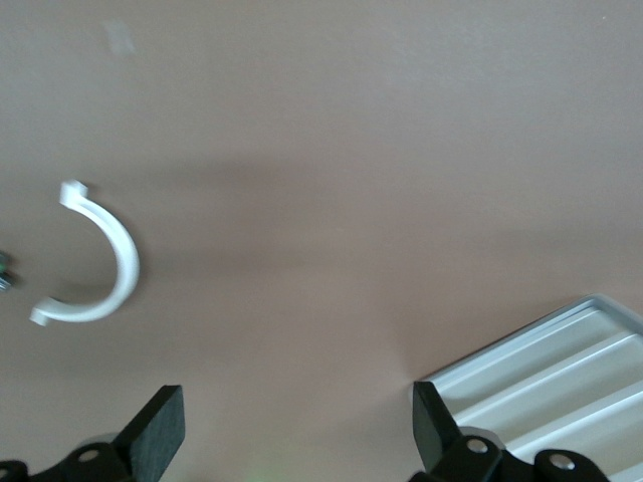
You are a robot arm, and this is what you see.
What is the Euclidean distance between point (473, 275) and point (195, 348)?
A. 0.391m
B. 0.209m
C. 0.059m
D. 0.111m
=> A
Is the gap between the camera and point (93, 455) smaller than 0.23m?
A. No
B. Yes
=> B
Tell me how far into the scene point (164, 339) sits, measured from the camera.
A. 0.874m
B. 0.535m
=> B
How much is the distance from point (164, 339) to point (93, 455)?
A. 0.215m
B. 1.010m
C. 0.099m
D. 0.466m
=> D
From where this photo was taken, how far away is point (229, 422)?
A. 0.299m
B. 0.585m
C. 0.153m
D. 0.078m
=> B
